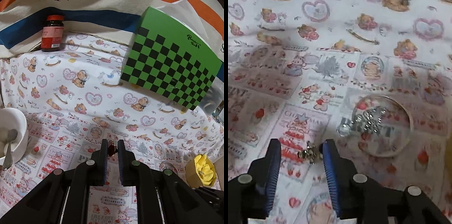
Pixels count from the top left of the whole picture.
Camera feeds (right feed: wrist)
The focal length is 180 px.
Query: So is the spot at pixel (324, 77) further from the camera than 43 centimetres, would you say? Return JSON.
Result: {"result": false}
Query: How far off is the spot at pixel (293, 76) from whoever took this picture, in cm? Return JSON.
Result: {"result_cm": 21.9}
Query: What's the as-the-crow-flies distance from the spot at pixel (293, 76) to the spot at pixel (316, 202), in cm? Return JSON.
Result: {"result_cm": 15.0}
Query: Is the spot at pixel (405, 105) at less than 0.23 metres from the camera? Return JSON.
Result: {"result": true}
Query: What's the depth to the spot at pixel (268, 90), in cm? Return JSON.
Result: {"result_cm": 20.9}
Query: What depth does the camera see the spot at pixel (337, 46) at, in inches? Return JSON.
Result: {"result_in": 9.2}
